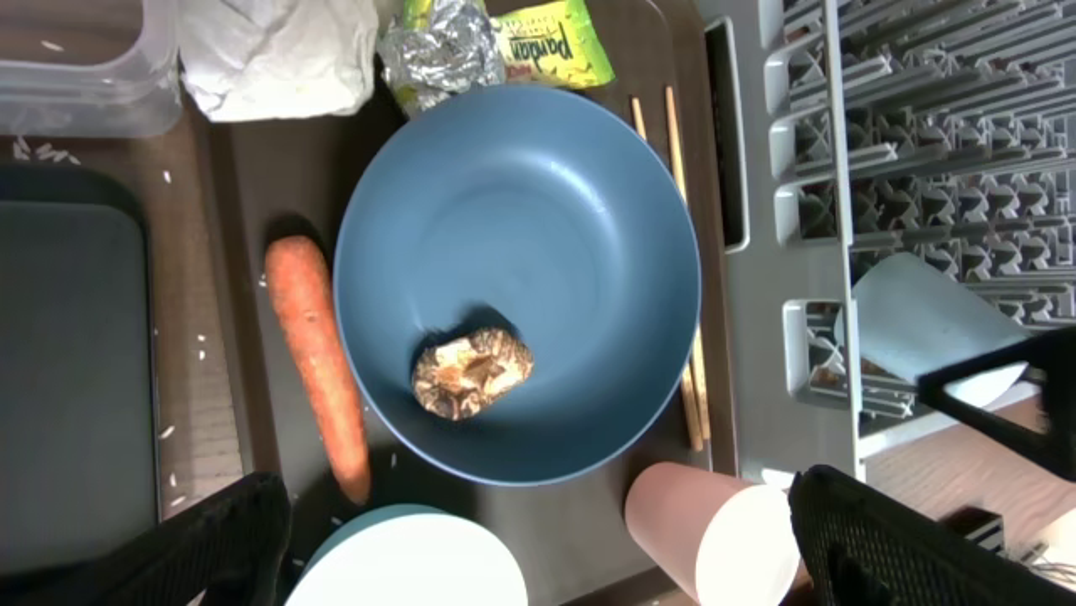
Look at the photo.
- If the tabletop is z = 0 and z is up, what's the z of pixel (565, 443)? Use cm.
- About 3.1 centimeters.
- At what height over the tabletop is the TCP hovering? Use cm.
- About 21.2 centimeters.
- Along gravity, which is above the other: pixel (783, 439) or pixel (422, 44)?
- Pixel (783, 439).
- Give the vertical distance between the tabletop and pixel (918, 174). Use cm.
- About 1.6 centimeters.
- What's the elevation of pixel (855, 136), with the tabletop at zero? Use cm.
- About 1.7 centimeters.
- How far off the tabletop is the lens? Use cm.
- About 29.7 centimeters.
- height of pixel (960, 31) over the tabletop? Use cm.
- About 3.2 centimeters.
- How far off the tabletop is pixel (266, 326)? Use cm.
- About 0.0 centimeters.
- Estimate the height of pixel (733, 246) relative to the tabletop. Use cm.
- About 2.1 centimeters.
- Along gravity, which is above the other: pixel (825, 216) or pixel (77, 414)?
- Pixel (825, 216).
